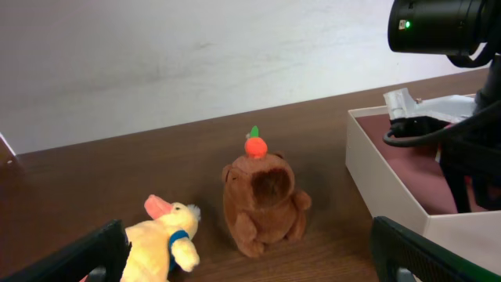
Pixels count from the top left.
- How far forward is the yellow duck plush, measured from the fingertips along where the gripper points?
A: 7.2 inches B: 4.8 inches C: 3.2 inches D: 10.7 inches
- B: 4.8 inches
- My fingers vs the box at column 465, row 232: how far apart, left to right?
A: right by 6.0 inches B: left by 6.0 inches
- A: right by 6.0 inches
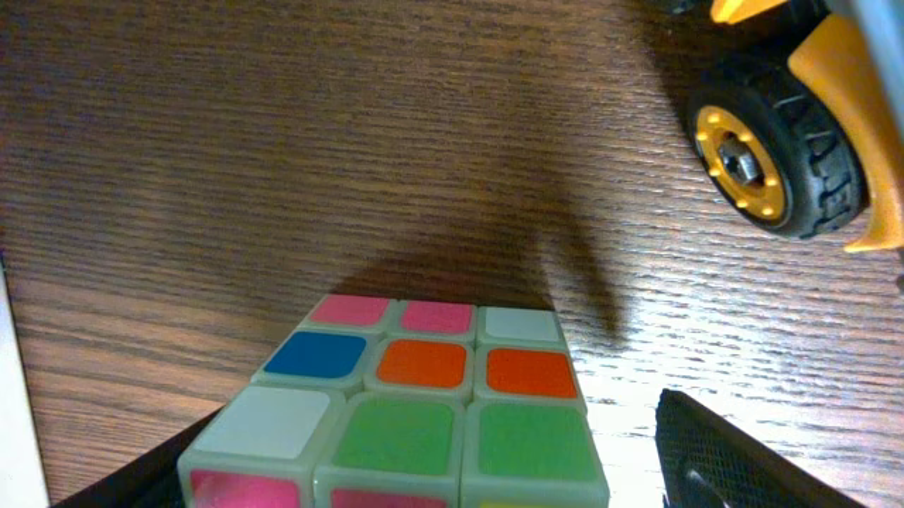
- My fingers vs the coloured cube at column 249, row 459: how far apart, left to right?
A: right by 1.0 inches B: left by 1.0 inches
- B: left by 1.0 inches
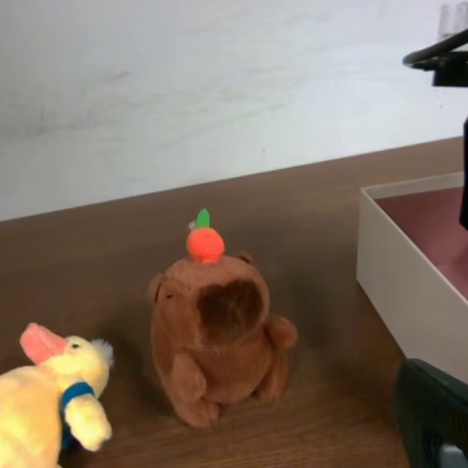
- My fingers vs the yellow duck plush: how far apart, left to right?
A: left by 3.6 inches B: right by 3.6 inches
- A: left by 3.6 inches
